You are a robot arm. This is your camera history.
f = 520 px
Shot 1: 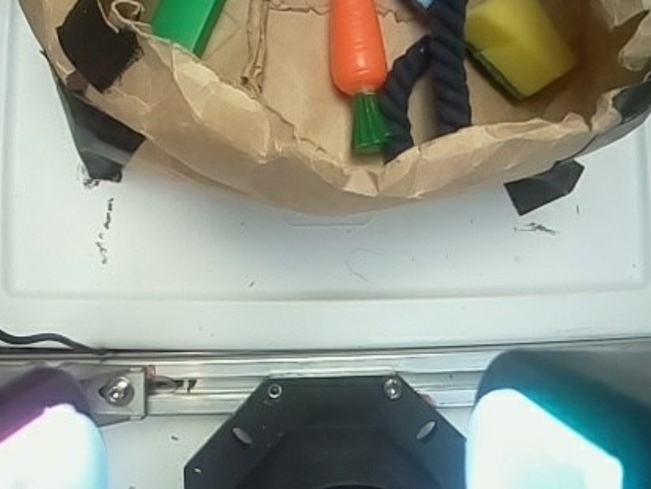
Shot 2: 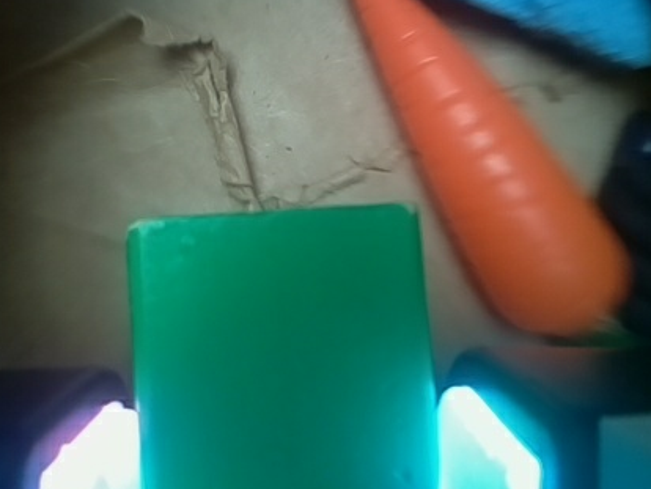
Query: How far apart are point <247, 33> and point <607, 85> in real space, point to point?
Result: 3.5 in
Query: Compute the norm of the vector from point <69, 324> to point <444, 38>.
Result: 4.5 in
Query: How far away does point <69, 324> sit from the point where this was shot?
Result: 5.1 in
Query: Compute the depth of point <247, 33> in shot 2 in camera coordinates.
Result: 4.9 in
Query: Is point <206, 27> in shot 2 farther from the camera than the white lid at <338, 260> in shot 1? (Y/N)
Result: N
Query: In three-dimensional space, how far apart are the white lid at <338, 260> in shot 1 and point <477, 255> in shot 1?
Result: 3.0 in
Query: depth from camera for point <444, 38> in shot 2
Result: 4.5 in
